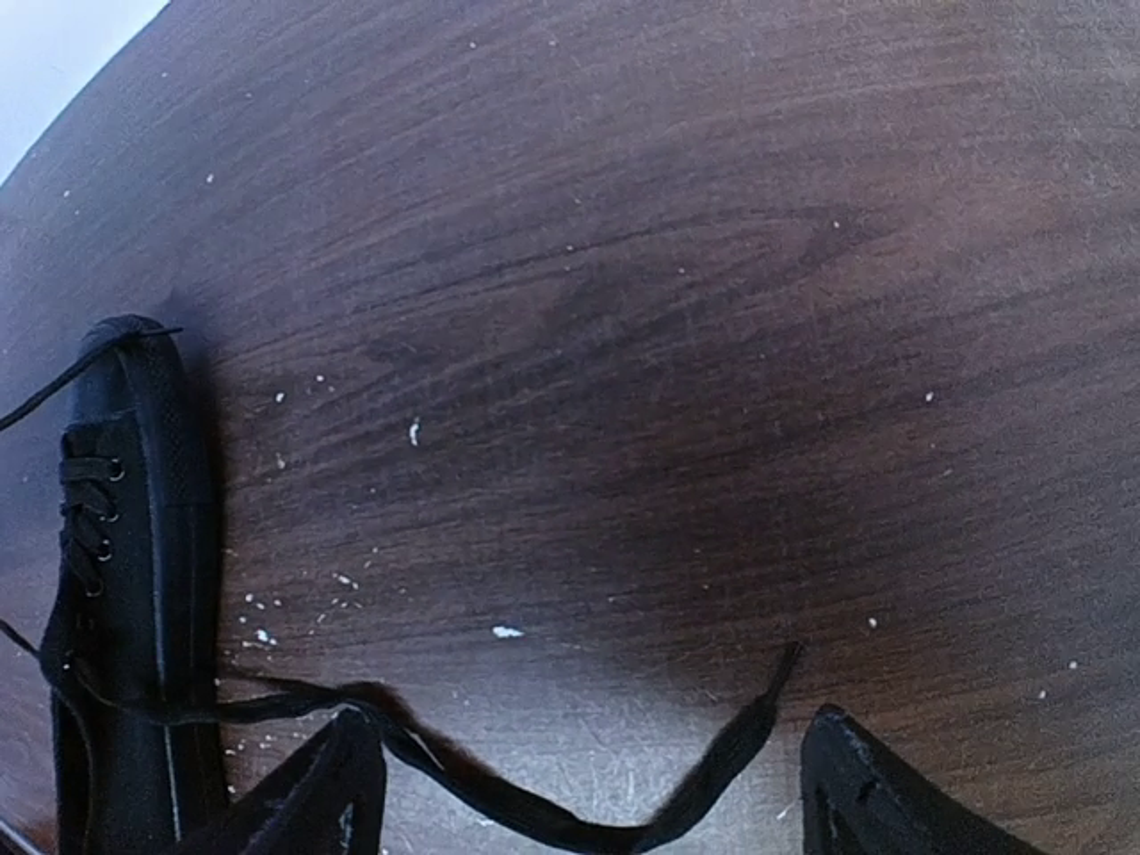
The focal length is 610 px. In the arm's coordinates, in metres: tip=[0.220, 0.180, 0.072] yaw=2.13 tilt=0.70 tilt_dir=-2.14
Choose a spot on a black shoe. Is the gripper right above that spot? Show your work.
Black shoe: pixel (132, 622)
Going straight down, the gripper lands at: (668, 674)
Error right in the image ≈ -0.193 m
Error up in the image ≈ -0.001 m
Image right, in the arm's axes = (cos(yaw), sin(yaw)) = (cos(2.13), sin(2.13)) = (-0.531, 0.848)
Image up, in the arm's axes = (-sin(yaw), cos(yaw)) = (-0.848, -0.531)
Move = error right * image right + error up * image up = -0.193 * (-0.531, 0.848) + (-0.001) * (-0.848, -0.531) = (0.103, -0.163) m
Goal = tip + move = (0.220, 0.180) + (0.103, -0.163) = (0.323, 0.017) m
Length of the move = sqrt(0.103^2 + (-0.163)^2) = 0.193 m
Lined up (within 0.02 m)? 0.193 >= 0.02, so no
